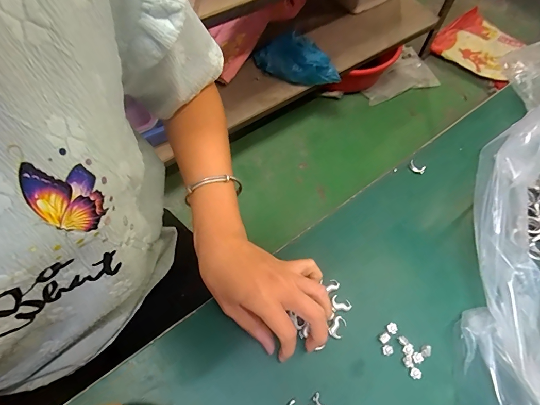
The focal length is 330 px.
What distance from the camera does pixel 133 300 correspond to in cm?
40.6

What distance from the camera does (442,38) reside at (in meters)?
1.556

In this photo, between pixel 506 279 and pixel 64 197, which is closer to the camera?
pixel 64 197

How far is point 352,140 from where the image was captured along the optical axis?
4.243ft

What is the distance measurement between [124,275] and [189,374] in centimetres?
10.6

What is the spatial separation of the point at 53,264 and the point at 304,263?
19.9 centimetres

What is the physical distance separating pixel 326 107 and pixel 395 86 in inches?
13.60

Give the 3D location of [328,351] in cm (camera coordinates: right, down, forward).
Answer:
(5.4, 13.8, 30.6)

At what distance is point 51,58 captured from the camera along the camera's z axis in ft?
0.580

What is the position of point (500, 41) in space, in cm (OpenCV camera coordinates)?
(107.0, -74.7, 152.4)

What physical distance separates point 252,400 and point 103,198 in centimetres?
21.0

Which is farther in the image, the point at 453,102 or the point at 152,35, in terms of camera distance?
the point at 453,102

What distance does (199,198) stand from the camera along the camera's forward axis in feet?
1.091

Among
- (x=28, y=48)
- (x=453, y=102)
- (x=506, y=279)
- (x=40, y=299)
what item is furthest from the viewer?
(x=453, y=102)

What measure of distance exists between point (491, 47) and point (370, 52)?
0.607 m

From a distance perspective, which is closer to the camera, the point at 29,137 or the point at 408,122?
the point at 29,137

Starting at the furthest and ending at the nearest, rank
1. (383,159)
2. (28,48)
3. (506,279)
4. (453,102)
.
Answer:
(453,102) → (383,159) → (506,279) → (28,48)

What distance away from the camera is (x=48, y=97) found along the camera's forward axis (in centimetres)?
17.8

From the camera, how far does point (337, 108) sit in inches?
53.67

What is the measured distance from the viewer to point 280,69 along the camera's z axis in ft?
3.776

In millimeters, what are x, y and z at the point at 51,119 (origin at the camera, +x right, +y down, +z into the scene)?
(-119, -45, 179)

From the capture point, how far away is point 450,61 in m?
1.479

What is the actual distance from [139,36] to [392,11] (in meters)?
1.456
